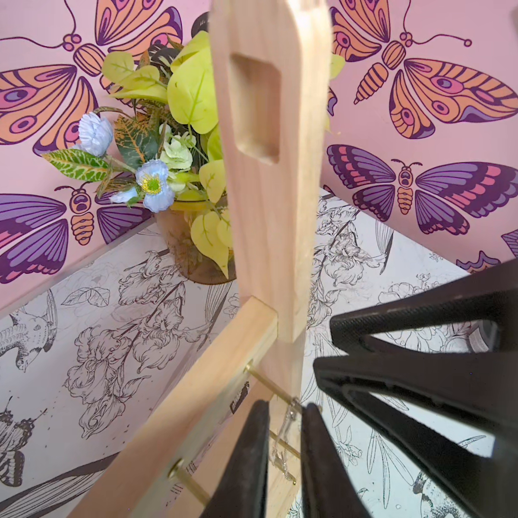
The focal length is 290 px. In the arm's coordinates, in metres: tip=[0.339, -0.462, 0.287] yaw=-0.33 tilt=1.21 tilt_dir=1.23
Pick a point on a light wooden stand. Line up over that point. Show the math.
Light wooden stand: at (269, 36)
Where the gripper would land: (274, 501)
Offset right in the image ~ -0.006 m
Offset up in the image ~ 0.040 m
Image right, in the arm's axes = (cos(yaw), sin(yaw)) = (cos(-0.33), sin(-0.33)) = (0.946, -0.324)
Image up, in the arm's axes = (-sin(yaw), cos(yaw)) = (0.324, 0.946)
Move = offset right * image right + offset up * image up = -0.006 * (0.946, -0.324) + 0.040 * (0.324, 0.946) = (0.007, 0.040) m
Target = tip + move = (0.339, -0.462) + (0.007, 0.040) = (0.346, -0.422) m
Distance to move = sqrt(0.007**2 + 0.040**2) = 0.041 m
Lined up before the move (within 0.02 m)? 0.041 >= 0.02, so no
